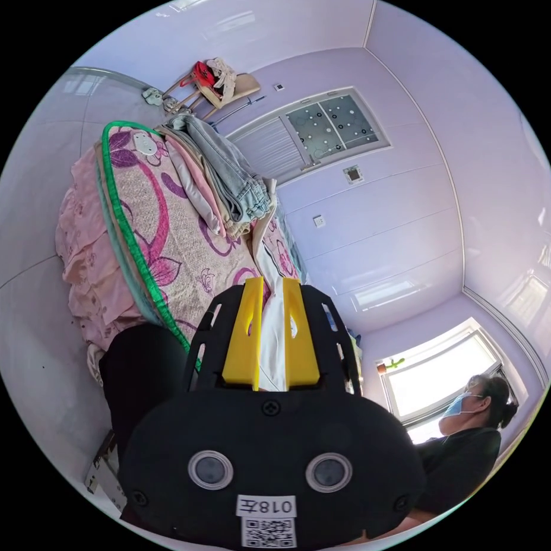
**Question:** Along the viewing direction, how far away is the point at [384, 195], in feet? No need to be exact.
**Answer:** The camera is 5 ft from the point at [384, 195].

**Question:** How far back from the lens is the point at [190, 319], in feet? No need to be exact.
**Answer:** 1 ft, roughly.

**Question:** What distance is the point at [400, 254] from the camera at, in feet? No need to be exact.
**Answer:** It's roughly 6 ft from the lens.

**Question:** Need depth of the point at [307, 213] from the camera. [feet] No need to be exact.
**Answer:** Somewhere near 6 ft.

